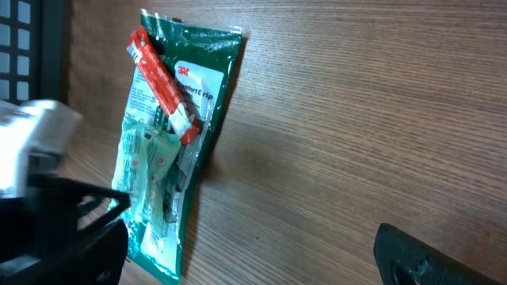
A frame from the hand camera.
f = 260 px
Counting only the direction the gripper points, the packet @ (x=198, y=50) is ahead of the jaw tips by 20.6 cm.
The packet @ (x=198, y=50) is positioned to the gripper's left.
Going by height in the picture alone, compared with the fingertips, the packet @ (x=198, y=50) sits higher.
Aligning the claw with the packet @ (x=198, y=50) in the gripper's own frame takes 5.5 cm left and 4.8 cm up.
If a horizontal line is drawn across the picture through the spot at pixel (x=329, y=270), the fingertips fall above it.
